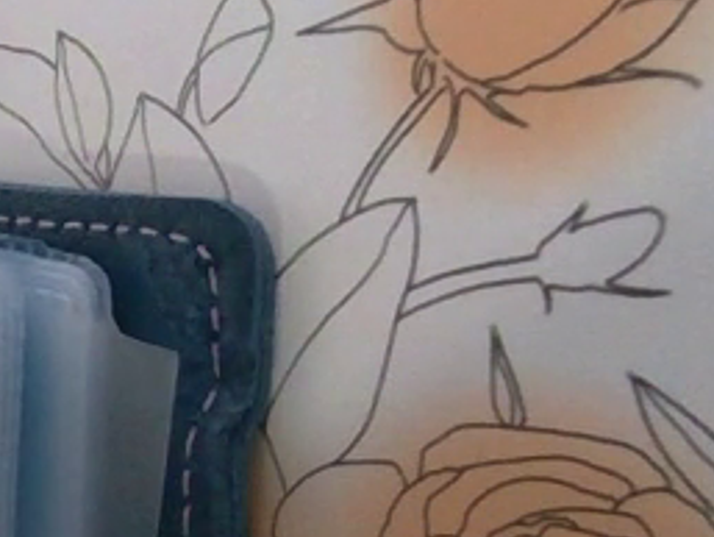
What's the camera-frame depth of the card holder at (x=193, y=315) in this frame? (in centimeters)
8.7 cm from the camera.
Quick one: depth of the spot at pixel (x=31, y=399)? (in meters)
The spot at pixel (x=31, y=399) sits about 0.088 m away.
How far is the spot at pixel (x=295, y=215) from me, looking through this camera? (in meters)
Around 0.085 m.
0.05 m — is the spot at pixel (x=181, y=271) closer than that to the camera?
no
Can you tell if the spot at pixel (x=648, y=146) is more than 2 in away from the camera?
yes
